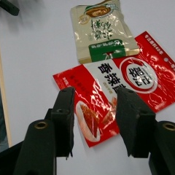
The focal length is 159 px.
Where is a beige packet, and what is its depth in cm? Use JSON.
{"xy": [102, 30], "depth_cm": 36.4}
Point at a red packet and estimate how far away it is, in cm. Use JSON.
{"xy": [144, 78], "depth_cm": 31.3}
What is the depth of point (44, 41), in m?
0.375
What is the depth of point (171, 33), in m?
0.356
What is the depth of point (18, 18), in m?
0.415
